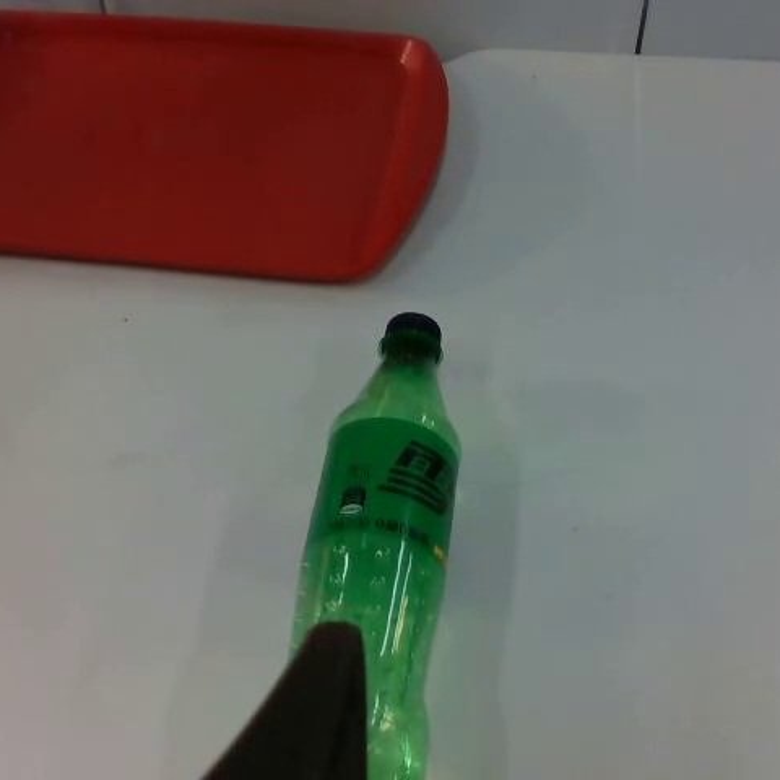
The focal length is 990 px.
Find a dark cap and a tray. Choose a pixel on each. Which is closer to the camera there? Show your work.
Dark cap: at (411, 337), depth ≈ 48.3 cm
Tray: at (169, 147), depth ≈ 65.2 cm
Compare the depths: 48.3 < 65.2
Answer: dark cap
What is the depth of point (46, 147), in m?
0.654
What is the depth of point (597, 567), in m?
0.447
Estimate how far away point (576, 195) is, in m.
0.621
